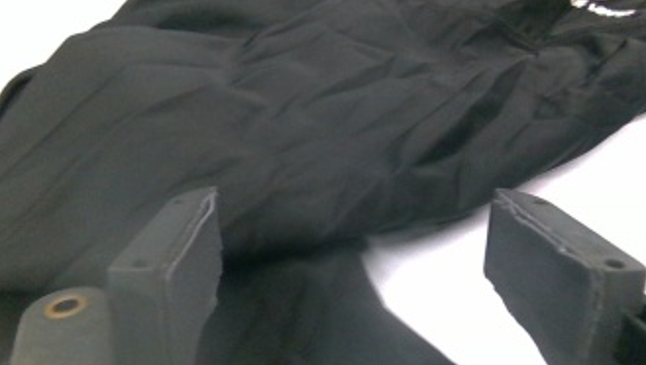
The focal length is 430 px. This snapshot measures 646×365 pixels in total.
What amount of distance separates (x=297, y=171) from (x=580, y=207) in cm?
10.9

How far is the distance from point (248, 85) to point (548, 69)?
134mm

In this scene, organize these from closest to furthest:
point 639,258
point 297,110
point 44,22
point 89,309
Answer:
point 89,309 < point 639,258 < point 297,110 < point 44,22

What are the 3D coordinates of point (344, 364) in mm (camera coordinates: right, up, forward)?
(6, -52, 121)

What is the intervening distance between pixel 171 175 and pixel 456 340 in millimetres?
121

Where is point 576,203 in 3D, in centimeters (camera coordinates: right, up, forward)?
(9.7, -0.8, 16.4)

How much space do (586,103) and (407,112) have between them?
7.2 centimetres

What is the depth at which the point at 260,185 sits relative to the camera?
16.5 cm

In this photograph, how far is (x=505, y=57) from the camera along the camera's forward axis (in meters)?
0.201

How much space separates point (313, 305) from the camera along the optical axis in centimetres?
13.7

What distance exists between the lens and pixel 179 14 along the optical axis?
22.6 centimetres

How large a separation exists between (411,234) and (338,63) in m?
0.092

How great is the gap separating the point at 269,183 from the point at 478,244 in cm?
8.0

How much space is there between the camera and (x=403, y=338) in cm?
12.5

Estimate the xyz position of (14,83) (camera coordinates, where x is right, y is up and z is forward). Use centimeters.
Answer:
(-14.8, 4.8, 20.1)

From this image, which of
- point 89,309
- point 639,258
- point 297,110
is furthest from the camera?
point 297,110

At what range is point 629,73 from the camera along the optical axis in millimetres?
180

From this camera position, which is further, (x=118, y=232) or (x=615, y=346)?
(x=118, y=232)

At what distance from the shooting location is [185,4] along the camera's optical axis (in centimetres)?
22.7

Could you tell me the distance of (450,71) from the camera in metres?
0.197

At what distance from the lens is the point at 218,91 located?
0.630ft

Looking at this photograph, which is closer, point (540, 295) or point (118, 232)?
point (540, 295)

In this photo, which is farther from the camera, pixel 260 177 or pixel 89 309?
pixel 260 177
